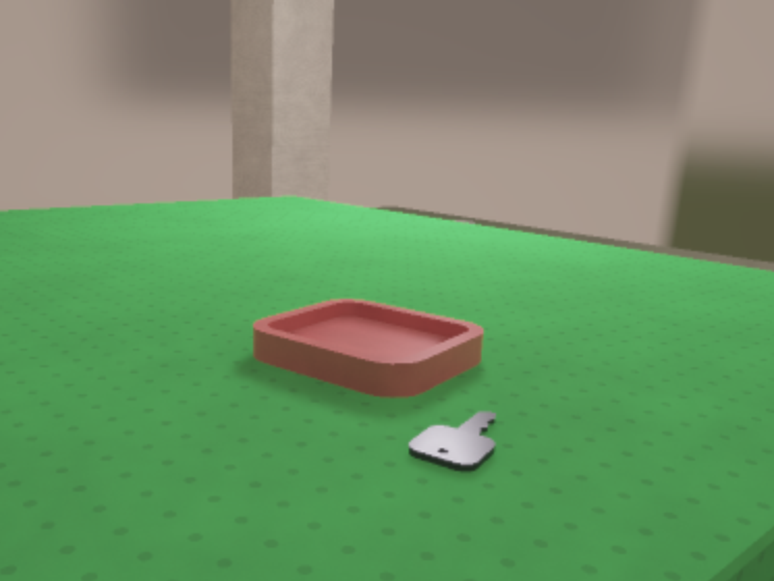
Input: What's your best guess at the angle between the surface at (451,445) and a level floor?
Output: 1°
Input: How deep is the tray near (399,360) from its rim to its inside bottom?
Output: 0.3 inches
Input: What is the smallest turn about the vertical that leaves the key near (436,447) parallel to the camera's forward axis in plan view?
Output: 29°
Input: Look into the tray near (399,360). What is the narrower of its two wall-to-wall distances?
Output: 2.8 inches
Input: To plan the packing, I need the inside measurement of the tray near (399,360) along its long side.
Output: 3.1 inches
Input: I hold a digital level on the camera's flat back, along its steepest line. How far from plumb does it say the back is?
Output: 13°
